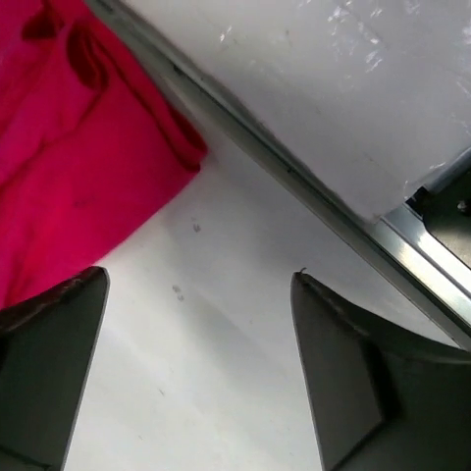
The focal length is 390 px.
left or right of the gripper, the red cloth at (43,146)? Hmm, left.
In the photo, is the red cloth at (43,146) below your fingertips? No.
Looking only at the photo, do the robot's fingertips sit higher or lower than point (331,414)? In the photo, the robot's fingertips appear higher than point (331,414).
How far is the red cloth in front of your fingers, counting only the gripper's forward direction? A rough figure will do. That'd be 81 millimetres.
